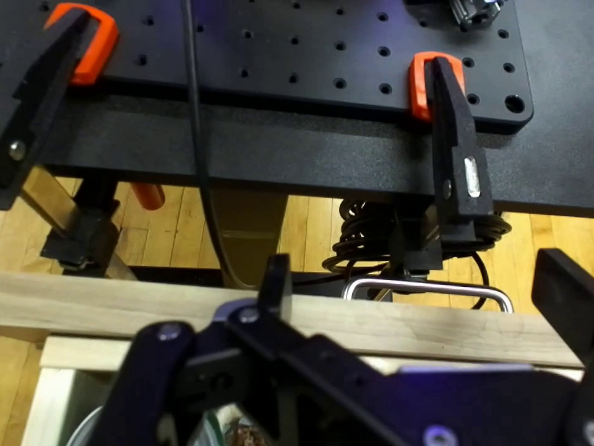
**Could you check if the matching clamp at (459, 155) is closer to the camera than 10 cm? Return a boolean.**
false

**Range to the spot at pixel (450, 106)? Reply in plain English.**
The spot at pixel (450, 106) sits about 21.6 cm away.

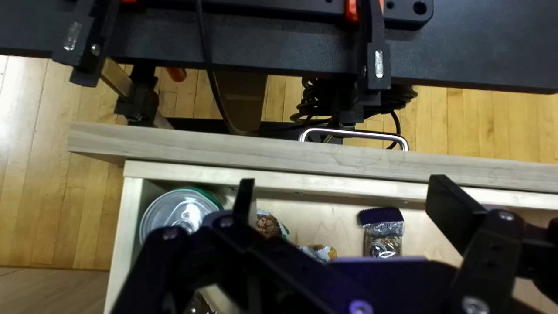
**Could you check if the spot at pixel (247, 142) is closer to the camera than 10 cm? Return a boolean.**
false

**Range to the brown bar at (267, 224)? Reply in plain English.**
The brown bar at (267, 224) sits about 29.9 cm away.

